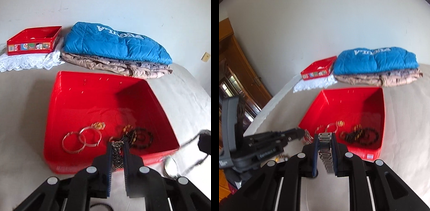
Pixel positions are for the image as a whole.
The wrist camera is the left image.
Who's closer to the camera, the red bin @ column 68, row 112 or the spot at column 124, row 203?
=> The spot at column 124, row 203 sits closer.
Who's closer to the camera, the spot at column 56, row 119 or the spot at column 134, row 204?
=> The spot at column 134, row 204 sits closer.
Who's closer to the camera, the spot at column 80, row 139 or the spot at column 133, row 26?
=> The spot at column 80, row 139 sits closer.
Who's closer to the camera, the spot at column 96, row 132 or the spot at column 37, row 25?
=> The spot at column 96, row 132 sits closer.
